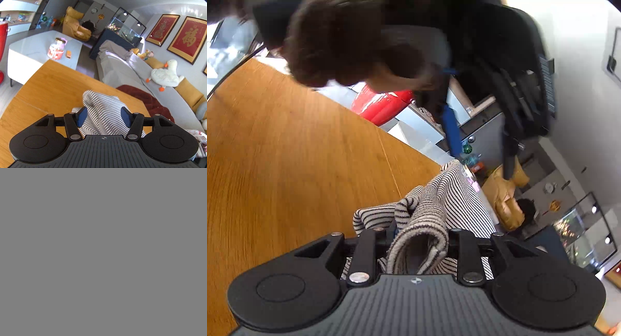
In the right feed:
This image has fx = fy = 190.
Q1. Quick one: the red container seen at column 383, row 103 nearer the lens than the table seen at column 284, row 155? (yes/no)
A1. No.

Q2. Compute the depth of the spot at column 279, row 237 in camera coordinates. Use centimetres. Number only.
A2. 10.3

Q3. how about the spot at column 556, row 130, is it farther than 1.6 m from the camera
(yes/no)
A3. Yes.

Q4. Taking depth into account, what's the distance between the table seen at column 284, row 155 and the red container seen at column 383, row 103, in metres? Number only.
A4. 0.841

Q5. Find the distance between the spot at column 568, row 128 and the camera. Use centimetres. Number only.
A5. 323.0

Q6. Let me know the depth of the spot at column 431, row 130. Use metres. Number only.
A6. 2.698

